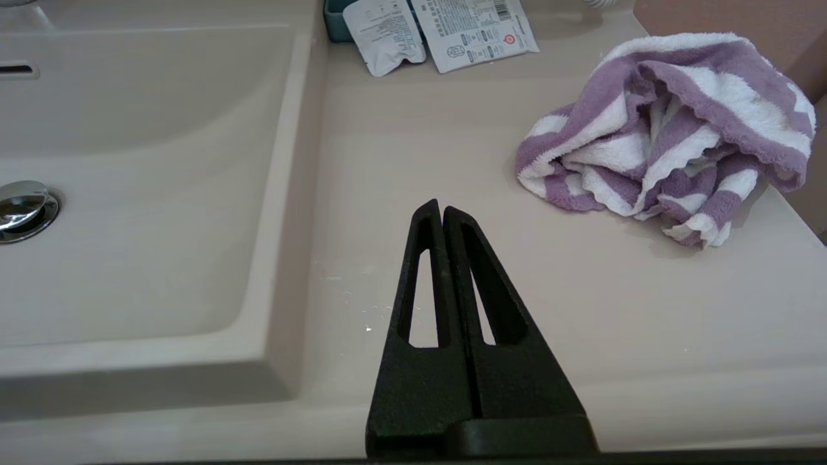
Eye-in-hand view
The purple-and-white striped towel at <672, 132> is where the cream sink basin at <130, 214> has to end up. Which way does it move, left or right?
right
with the cream sink basin at <130, 214> as reference, is the purple-and-white striped towel at <672, 132> up or down in the image
up
Is the purple-and-white striped towel at <672, 132> narrow enough to be grasped by fingers that can open only to 8 cm? Answer yes or no.
no
